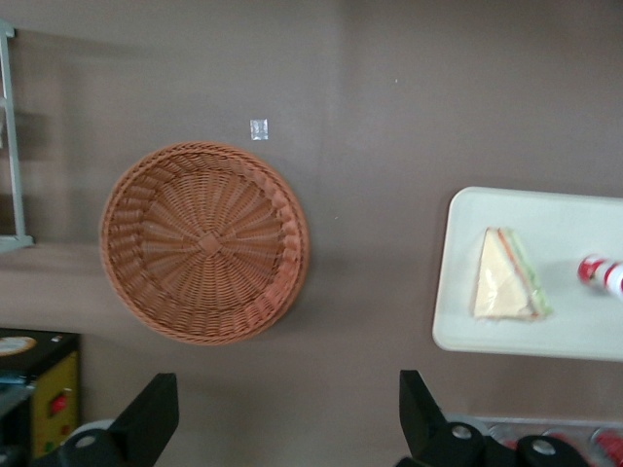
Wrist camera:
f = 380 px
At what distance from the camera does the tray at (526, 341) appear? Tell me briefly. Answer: Somewhere near 62.7cm.
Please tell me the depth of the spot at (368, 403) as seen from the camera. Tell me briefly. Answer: I'd say 63.8cm.
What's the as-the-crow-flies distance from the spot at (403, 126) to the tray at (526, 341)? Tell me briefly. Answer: Approximately 40.9cm.
